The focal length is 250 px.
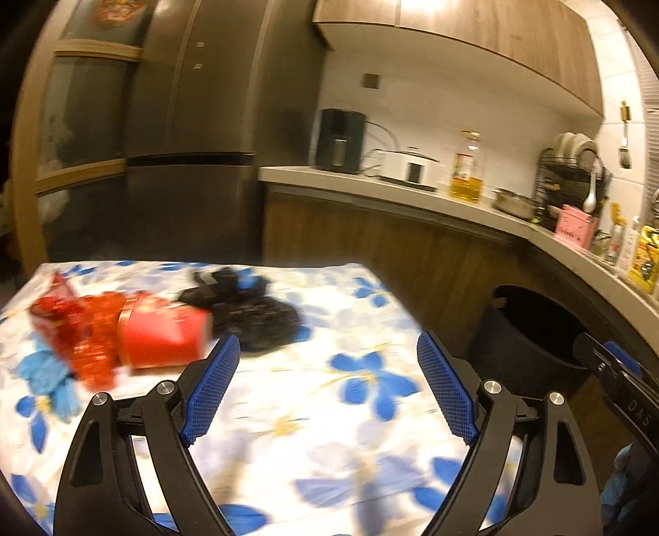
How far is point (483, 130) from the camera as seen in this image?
1.031 m

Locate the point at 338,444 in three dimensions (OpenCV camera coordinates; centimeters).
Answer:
(0.9, 14.2, 17.2)

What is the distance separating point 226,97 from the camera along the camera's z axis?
0.637 meters

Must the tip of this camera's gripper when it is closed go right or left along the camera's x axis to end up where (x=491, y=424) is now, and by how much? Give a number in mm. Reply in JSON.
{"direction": "right", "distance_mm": 48}

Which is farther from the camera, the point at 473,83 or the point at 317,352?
the point at 473,83

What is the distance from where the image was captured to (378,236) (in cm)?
84.8

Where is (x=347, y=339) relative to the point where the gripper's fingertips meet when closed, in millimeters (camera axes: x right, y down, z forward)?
(26, 55, 189)

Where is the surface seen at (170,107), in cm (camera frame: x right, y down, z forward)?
(-59.4, -61.3, 68.2)

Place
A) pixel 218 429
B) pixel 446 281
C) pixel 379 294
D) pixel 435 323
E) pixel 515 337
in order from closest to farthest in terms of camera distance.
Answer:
pixel 218 429, pixel 515 337, pixel 379 294, pixel 446 281, pixel 435 323

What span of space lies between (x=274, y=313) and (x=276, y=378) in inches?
2.73

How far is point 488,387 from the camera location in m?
0.067

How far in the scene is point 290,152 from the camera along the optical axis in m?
1.040

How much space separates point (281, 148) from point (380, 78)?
0.716 meters

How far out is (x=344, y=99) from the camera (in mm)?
1151

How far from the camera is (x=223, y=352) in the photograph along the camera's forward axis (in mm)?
95

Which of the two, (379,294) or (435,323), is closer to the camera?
(379,294)

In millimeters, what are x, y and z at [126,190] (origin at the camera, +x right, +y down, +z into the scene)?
(-956, -376, 885)

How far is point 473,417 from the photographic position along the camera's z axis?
0.195ft

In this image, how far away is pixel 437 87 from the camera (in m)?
1.007

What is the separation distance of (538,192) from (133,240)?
85.63 inches

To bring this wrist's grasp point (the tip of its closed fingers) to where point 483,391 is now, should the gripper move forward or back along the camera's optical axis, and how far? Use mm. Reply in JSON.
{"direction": "back", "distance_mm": 65}

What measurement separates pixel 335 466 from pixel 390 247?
763mm

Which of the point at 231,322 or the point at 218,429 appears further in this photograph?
the point at 231,322

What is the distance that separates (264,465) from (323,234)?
2.606ft

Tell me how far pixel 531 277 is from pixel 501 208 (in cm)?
51.3

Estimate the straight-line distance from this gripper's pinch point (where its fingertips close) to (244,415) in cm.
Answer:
12.4

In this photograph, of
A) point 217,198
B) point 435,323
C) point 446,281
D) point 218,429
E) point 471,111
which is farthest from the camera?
point 471,111
